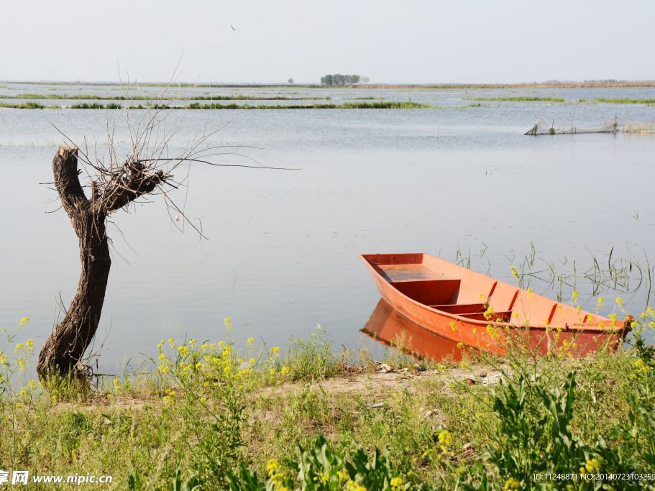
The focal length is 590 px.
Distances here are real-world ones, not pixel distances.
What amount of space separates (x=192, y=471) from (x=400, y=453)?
1.41 metres

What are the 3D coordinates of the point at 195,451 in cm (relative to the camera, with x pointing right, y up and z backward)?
(-83, -129, -374)

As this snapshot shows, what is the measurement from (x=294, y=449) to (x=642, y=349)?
2.42 metres

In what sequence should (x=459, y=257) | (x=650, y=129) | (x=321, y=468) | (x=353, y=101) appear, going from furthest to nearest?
(x=353, y=101), (x=650, y=129), (x=459, y=257), (x=321, y=468)

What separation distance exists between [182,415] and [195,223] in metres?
11.7

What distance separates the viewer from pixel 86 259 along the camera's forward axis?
709cm

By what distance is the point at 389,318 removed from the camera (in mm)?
10115

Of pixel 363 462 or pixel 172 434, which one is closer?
pixel 363 462

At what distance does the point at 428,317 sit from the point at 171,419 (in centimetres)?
491

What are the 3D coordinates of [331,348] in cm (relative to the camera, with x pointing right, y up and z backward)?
(5, -148, -857)

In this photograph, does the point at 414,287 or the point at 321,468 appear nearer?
the point at 321,468

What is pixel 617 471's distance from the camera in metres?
2.90

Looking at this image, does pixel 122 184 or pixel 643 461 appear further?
pixel 122 184

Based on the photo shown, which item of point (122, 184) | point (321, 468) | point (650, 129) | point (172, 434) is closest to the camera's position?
point (321, 468)

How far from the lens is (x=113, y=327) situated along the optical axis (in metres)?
9.34

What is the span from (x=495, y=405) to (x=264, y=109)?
56.3 meters

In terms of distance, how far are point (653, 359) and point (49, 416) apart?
190 inches

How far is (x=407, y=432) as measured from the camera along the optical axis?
435 centimetres

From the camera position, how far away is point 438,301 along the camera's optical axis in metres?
10.4

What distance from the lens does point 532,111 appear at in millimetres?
65831

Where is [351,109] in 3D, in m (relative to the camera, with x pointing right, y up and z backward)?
(2.55, 14.12, -61.81)

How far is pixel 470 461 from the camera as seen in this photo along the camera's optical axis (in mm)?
4182

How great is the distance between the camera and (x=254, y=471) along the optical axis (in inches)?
134
